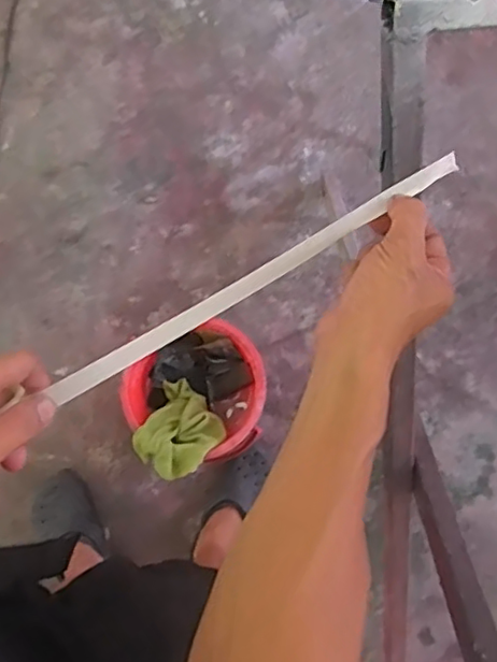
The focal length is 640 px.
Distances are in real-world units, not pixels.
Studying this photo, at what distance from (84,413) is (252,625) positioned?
107.8cm

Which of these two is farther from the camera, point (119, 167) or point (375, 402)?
point (119, 167)

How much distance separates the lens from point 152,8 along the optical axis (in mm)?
1497

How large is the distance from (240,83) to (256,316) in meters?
0.56

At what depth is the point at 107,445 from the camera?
134.9cm

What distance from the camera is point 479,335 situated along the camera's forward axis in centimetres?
136.8

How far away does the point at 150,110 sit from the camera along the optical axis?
147.8cm

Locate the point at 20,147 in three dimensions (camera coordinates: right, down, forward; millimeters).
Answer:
(-511, -414, 1461)

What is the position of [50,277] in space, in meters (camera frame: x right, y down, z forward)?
(-0.429, -0.117, 1.421)

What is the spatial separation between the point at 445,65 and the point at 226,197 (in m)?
0.61

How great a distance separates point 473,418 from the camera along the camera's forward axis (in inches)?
52.63

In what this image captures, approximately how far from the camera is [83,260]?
1.42 metres

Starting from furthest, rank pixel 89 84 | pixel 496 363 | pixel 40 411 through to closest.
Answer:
pixel 89 84, pixel 496 363, pixel 40 411

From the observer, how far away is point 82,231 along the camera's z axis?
1.44 metres

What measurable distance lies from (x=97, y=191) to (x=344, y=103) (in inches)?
23.59

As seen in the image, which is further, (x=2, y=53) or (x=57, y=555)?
(x=2, y=53)

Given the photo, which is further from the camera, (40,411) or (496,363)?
(496,363)

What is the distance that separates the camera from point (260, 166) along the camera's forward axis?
57.35 inches

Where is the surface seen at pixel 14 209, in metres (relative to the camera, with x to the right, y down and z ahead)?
(-0.519, -0.273, 1.453)

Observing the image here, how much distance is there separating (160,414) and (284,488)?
0.79 m

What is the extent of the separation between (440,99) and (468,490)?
35.11 inches

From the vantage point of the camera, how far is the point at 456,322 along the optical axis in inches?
54.17

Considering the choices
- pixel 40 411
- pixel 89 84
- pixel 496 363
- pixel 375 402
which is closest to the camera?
pixel 375 402
